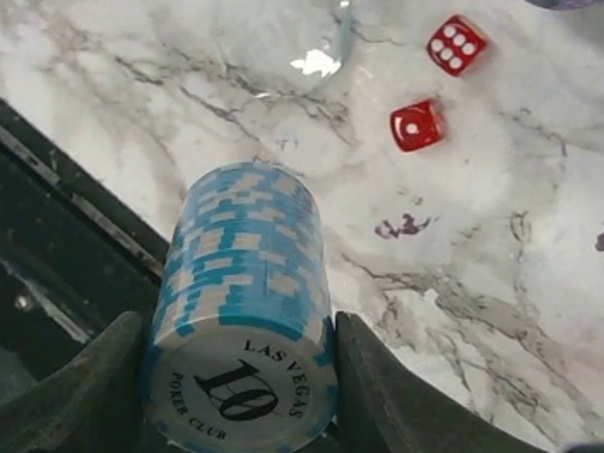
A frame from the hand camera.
[INFO] the red die at pixel (457, 45) breadth: 0.018 meters
[INFO] estimated depth of the red die at pixel (457, 45): 0.247 meters
